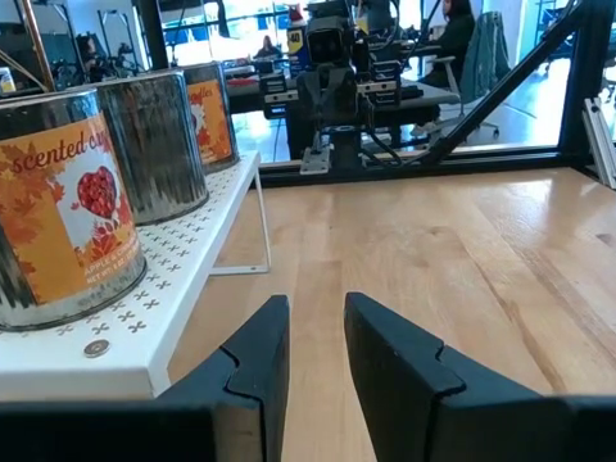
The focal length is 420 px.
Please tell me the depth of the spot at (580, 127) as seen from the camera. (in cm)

69.7

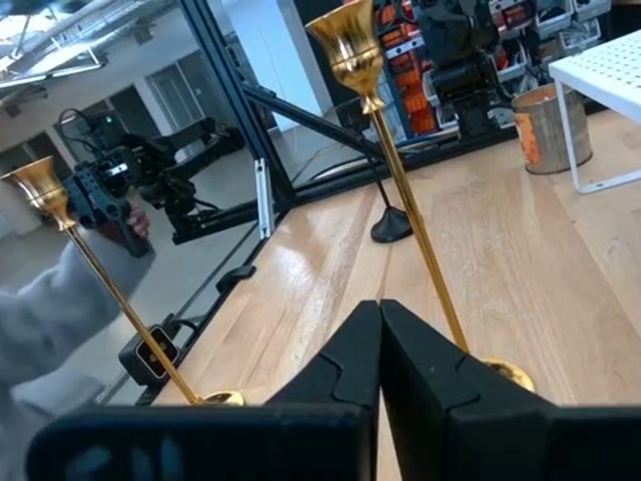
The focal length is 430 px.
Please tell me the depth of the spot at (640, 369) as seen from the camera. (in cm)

24.7

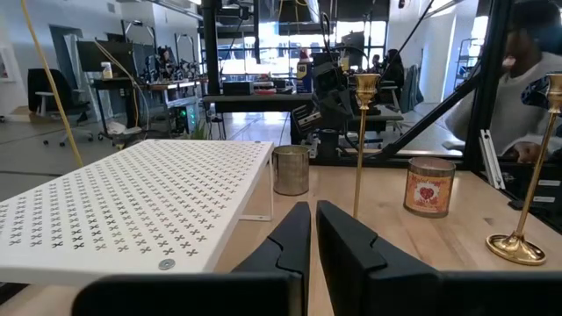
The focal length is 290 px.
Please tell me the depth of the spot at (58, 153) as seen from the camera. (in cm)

380.6

